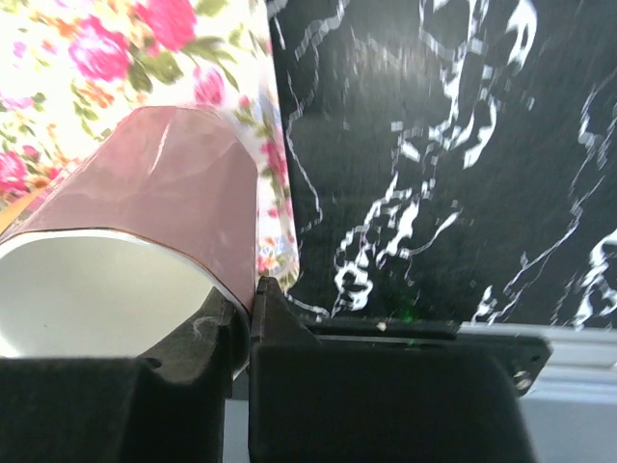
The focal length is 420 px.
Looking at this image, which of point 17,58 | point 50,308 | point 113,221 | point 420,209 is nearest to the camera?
point 113,221

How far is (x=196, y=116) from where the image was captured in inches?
6.73

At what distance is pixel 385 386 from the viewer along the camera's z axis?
32mm

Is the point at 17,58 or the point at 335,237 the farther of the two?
the point at 335,237

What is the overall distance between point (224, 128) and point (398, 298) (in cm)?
18.1

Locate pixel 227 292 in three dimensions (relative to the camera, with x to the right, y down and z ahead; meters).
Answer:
(-0.021, 0.016, 0.107)

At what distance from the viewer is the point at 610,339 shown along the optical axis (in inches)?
12.63

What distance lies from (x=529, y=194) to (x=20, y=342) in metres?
0.252

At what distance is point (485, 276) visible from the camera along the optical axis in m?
0.284

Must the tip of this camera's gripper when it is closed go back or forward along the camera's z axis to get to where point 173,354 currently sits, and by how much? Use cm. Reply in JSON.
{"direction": "back", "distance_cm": 7.2}

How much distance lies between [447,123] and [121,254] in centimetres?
16.8

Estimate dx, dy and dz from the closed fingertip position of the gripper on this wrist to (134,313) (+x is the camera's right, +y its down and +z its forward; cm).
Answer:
(-4.5, 1.2, 0.7)

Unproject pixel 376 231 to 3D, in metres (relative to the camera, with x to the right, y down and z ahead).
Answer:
(0.041, 0.000, 0.261)

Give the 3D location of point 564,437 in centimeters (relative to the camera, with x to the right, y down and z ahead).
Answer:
(23.9, 19.3, 41.1)

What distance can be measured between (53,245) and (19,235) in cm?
3.7

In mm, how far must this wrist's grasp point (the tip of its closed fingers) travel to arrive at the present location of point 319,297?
155

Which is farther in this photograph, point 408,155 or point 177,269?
point 408,155

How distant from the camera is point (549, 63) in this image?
20.1 cm

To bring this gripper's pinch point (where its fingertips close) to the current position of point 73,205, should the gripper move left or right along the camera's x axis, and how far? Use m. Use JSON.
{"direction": "left", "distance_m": 0.040}

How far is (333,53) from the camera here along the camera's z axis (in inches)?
7.78

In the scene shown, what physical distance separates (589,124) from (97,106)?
249 mm

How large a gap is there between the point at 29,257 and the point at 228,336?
0.254 ft

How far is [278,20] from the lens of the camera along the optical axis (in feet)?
0.617

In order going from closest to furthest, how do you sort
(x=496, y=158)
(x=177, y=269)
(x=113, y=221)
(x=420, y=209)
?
(x=113, y=221) < (x=177, y=269) < (x=496, y=158) < (x=420, y=209)

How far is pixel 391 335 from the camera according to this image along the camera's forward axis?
0.318 m

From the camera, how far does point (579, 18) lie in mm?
190
